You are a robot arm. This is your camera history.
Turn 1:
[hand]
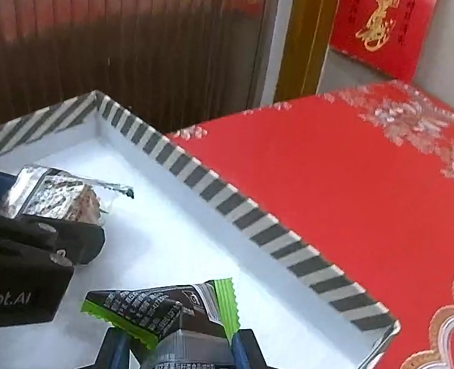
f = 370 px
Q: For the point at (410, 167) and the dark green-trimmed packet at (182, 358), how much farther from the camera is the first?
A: About 210 mm.
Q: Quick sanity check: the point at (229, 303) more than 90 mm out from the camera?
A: Yes.
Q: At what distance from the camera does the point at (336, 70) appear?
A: About 649 mm.
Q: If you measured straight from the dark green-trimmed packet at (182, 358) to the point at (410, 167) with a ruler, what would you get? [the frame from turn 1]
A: About 284 mm.
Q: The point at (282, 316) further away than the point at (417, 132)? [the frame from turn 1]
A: No.
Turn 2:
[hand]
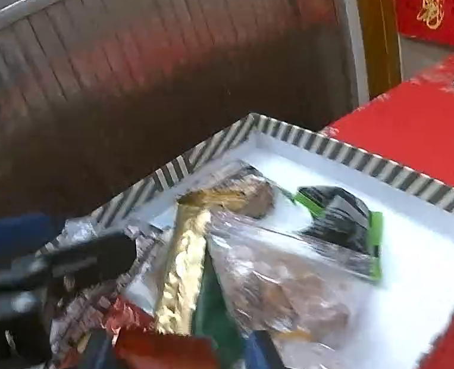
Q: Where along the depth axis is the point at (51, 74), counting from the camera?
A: About 383 mm.
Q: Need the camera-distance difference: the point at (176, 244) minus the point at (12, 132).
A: About -172 mm.
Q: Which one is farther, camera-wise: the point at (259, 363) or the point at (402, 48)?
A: The point at (402, 48).
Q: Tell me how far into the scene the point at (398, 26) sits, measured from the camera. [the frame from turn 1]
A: About 509 mm.
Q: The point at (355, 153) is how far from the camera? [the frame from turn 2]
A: About 248 mm.
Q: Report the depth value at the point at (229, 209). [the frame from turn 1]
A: About 174 mm.
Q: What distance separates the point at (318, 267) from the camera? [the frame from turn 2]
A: About 171 mm.
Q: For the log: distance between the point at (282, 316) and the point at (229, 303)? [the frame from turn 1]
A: About 48 mm.
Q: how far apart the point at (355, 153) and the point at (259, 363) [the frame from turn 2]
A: About 187 mm.
